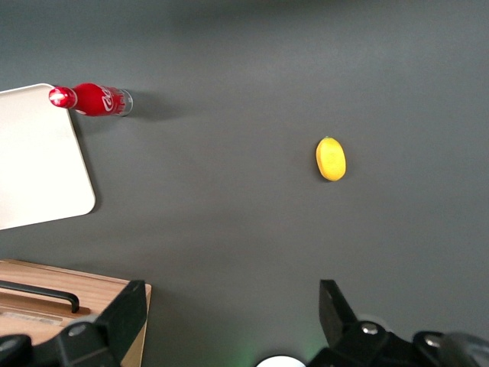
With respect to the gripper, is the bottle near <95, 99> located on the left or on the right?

left

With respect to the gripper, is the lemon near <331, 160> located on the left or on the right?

right

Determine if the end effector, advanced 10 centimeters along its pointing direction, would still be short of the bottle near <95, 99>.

yes

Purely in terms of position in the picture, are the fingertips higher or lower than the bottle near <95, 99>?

lower

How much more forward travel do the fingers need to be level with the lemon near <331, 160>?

about 404 millimeters

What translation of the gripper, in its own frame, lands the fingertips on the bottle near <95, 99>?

213 millimeters left, then 140 millimeters up, then 289 millimeters forward

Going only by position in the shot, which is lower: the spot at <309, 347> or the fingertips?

the spot at <309, 347>

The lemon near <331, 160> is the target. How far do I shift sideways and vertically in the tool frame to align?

164 millimeters right, then 47 millimeters up

